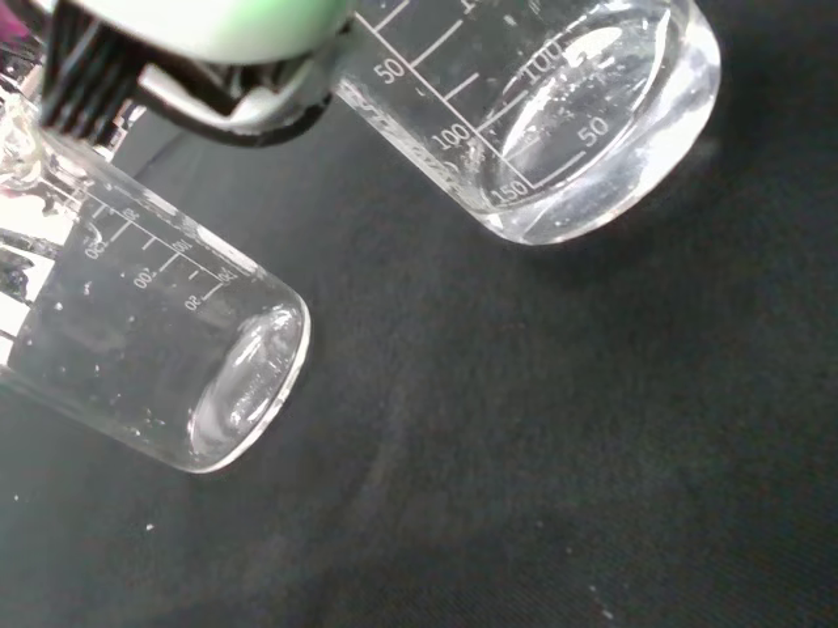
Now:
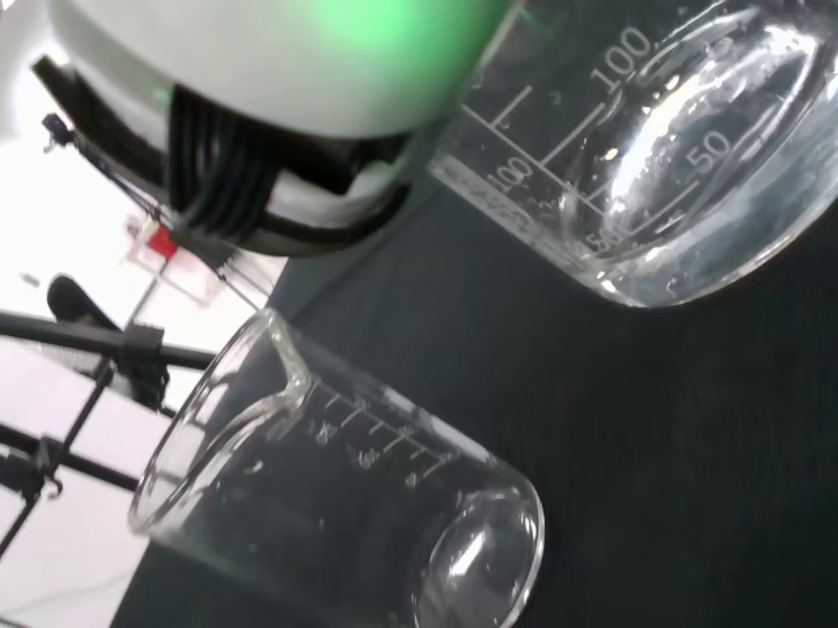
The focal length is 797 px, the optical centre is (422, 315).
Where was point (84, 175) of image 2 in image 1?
out of view
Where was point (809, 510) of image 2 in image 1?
[512, 279]
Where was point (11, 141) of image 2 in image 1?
out of view
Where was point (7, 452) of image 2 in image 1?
out of view
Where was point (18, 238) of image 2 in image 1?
out of view
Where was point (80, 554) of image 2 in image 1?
out of view
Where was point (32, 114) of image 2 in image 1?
out of view
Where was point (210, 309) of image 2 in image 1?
hidden
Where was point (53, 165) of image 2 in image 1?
out of view
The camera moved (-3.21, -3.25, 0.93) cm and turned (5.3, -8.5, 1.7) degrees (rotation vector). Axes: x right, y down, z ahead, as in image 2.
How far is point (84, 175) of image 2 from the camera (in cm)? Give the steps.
Same point in image 1: out of view, so can't triangulate
Depth ≈ 363.3 cm
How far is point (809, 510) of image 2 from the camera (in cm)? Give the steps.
Same point in image 1: (512, 279)
Lens distortion: small
With the camera's turn undone = (512, 279) rotated by (-5.3, 8.5, -1.7) degrees = (635, 348)
Shift in x = 635 − 809 = -174 px
Pixels from centre = 635 − 422 = 213 px
Depth = (focal length × move right − pixels from centre × move ahead) ÷ shift = (797 × (-3.21) − 213 × 0.93) ÷ (-174) = (-2558.37 − 198.09) ÷ (-174) = -2756.46 ÷ (-174) = 15.8 cm
